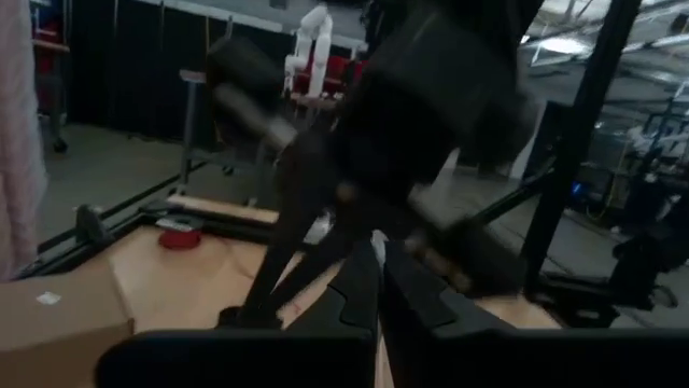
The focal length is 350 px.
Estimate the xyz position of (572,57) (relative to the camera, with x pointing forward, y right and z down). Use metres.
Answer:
(4.408, 2.882, -1.780)

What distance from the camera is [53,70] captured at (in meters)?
3.24

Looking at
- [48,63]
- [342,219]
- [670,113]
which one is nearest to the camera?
[342,219]

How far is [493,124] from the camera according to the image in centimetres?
13.6

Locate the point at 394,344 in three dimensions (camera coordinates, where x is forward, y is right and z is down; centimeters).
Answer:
(8.1, 1.1, 3.4)

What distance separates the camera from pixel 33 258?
1.19 metres

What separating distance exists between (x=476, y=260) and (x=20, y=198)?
55.51 inches

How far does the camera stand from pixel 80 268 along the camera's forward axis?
17.85 inches

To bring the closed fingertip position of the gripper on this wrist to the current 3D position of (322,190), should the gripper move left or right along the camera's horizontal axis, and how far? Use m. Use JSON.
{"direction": "left", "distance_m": 0.021}

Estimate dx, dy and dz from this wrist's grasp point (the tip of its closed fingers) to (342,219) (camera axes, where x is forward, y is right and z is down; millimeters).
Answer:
(56, -12, -9)

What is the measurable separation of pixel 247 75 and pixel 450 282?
0.15m

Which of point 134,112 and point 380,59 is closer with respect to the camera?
point 380,59

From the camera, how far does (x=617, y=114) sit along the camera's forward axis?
15.494 ft

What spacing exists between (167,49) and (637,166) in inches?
246.83

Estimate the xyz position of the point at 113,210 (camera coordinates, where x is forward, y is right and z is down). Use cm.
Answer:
(243.6, -164.4, 9.6)

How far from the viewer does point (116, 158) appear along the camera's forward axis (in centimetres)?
358.2

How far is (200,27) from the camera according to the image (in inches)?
175.54

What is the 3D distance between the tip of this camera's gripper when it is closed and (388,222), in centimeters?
5.7

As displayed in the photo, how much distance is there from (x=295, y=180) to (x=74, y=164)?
3908mm

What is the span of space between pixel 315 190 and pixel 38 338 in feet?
0.90

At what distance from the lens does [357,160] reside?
169 millimetres

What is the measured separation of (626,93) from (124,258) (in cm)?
598.6

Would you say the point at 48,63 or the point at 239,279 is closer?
the point at 239,279

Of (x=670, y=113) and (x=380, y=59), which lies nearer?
(x=380, y=59)

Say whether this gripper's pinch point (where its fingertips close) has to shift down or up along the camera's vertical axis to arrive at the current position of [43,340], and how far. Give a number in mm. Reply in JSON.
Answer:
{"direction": "down", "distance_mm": 92}

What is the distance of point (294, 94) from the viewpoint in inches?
106.06

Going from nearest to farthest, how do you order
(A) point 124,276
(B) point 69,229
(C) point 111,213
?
1. (A) point 124,276
2. (B) point 69,229
3. (C) point 111,213
